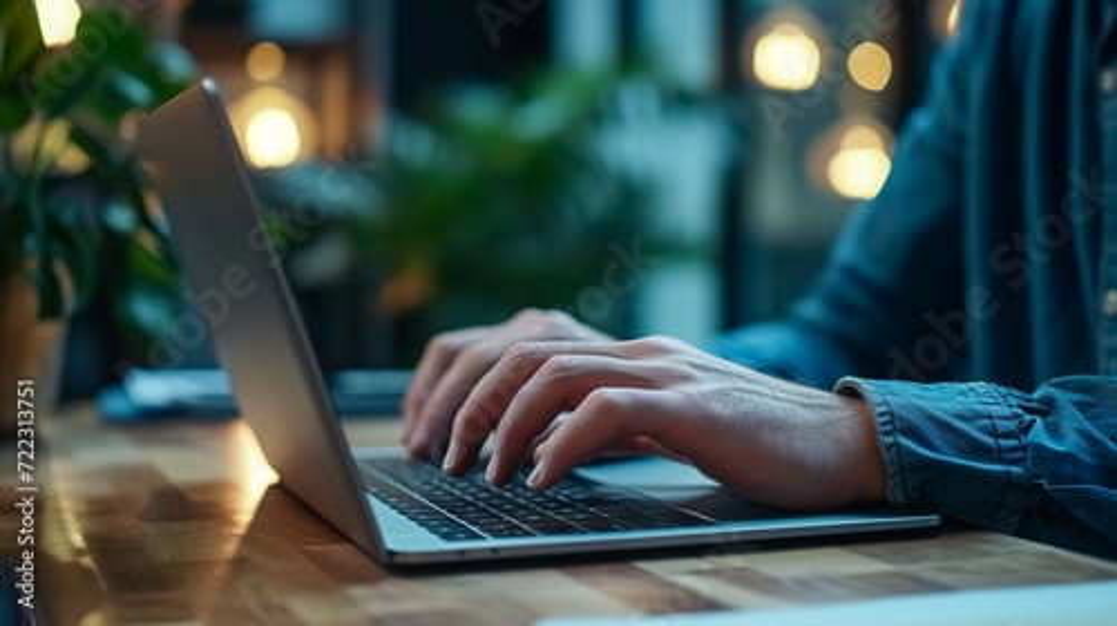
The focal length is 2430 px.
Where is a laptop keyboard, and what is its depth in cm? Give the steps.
Location: (508, 504)
Edges: (365, 486), (709, 522)
Size in the image = sqrt((709 - 365)^2 + (522 - 486)^2) = 346 px
Actual size: about 13.8 cm
Depth = focal length * actual size / size in the image = 2430 * 13.8 / 346 = 96.9 cm
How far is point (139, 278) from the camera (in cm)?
142.5
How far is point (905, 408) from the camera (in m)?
0.97
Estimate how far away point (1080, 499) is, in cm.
96.3
